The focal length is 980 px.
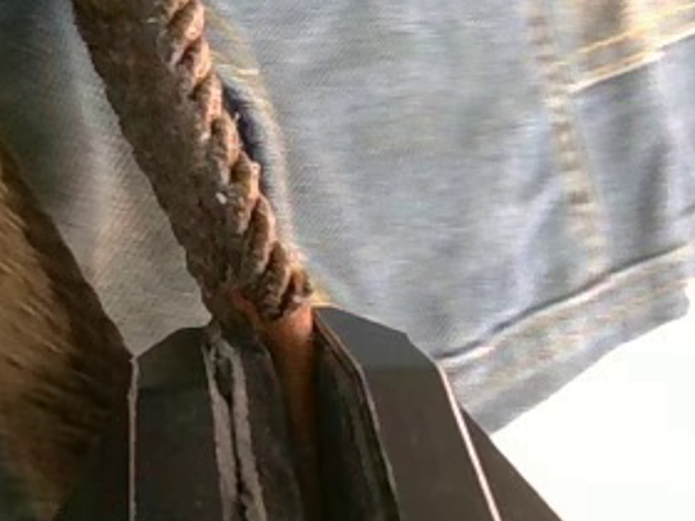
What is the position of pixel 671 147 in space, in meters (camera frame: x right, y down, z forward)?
(0.100, -0.035, 0.329)

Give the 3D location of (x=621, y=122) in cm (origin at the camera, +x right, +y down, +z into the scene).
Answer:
(7.8, -3.9, 30.2)

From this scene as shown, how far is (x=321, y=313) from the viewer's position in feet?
0.294

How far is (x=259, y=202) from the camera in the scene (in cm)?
9.5

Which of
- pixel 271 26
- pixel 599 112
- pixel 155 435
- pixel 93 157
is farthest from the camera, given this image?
pixel 599 112

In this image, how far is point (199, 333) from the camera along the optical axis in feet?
0.285

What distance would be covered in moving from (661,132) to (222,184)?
256 mm

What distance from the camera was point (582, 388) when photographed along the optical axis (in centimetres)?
26.3

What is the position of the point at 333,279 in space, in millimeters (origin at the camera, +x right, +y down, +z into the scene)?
(-3, 4, 191)

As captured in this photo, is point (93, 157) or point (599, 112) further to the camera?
point (599, 112)

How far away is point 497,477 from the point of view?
7.1 cm

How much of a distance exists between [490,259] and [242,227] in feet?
0.479

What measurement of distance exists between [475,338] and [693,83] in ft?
0.585

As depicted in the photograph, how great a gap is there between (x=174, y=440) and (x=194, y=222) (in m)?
0.032

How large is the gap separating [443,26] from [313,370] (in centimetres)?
16.5

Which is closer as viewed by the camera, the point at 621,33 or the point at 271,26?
the point at 271,26

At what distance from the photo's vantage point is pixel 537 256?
0.820 feet

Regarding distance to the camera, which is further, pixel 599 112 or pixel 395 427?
pixel 599 112

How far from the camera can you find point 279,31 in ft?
0.626

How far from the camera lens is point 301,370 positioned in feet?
0.281

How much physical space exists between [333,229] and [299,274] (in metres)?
0.102

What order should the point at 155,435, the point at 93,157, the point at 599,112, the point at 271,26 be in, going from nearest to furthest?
1. the point at 155,435
2. the point at 93,157
3. the point at 271,26
4. the point at 599,112

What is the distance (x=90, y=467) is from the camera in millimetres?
67
